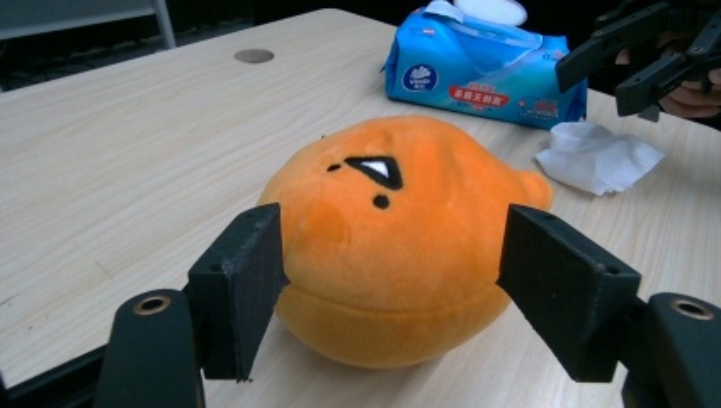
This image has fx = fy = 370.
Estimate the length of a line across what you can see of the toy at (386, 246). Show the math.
Actual span ≈ 11.2 cm
Edge pixels: (331, 357), (448, 123)
Apparent span = √((448 − 331)² + (357 − 123)²) = 262 px
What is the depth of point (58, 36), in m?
1.690
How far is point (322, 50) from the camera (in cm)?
49.7
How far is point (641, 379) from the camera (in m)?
0.062
